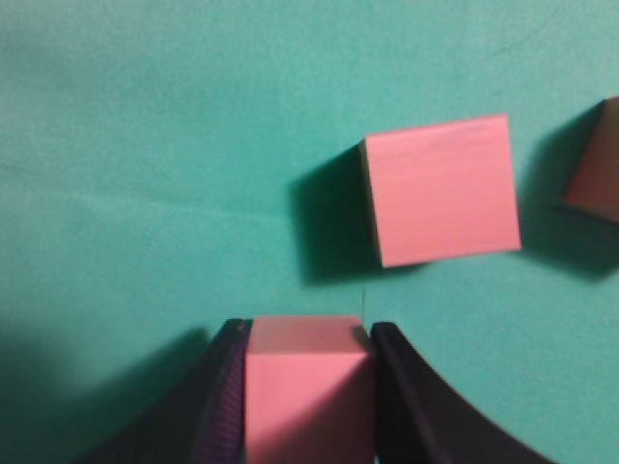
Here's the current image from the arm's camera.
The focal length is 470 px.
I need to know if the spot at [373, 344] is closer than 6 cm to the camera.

No.

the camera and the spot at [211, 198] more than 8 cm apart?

Yes.

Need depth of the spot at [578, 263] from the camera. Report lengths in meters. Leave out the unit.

0.135

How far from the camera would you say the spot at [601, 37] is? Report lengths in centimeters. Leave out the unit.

12.8

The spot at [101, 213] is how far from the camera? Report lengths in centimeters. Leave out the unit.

14.3

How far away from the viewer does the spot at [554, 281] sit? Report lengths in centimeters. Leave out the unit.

13.6

